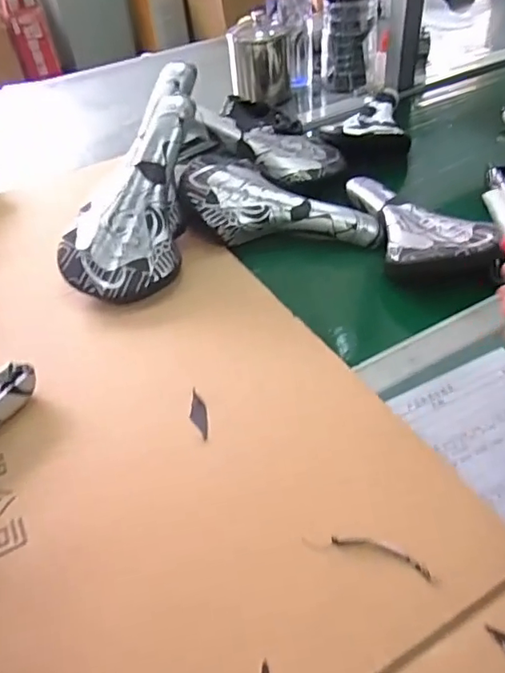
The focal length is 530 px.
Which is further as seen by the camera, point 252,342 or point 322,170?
point 322,170

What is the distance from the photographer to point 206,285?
0.62 metres

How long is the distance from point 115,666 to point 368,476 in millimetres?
222

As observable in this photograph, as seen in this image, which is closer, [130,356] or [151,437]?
[151,437]

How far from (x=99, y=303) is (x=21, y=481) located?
0.23 metres

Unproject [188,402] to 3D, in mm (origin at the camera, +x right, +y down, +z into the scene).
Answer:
(-60, 63, 491)

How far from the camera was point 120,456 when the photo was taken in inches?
17.93

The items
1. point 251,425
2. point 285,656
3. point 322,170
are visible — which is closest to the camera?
point 285,656

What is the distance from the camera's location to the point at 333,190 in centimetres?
77.1

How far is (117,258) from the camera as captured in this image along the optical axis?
61.1cm

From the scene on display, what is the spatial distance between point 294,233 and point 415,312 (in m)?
0.19

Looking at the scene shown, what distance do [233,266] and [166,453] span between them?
0.27 m

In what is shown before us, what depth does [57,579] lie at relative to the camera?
14.80 inches

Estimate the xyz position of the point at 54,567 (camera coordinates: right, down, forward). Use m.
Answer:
(-0.147, 0.172, 0.383)

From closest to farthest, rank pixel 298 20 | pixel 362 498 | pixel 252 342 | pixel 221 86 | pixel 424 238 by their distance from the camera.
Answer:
1. pixel 362 498
2. pixel 252 342
3. pixel 424 238
4. pixel 298 20
5. pixel 221 86

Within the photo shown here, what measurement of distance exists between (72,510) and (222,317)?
0.813ft

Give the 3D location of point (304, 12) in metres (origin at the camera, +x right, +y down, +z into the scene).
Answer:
(0.095, -0.581, 1.008)

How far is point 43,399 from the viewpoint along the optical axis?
51.0 cm

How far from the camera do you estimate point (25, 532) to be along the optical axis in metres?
0.41

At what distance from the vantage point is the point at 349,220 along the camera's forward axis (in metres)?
0.67

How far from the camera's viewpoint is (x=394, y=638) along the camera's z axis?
330 millimetres

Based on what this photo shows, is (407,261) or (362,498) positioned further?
(407,261)

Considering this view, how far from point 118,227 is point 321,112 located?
25.49 inches
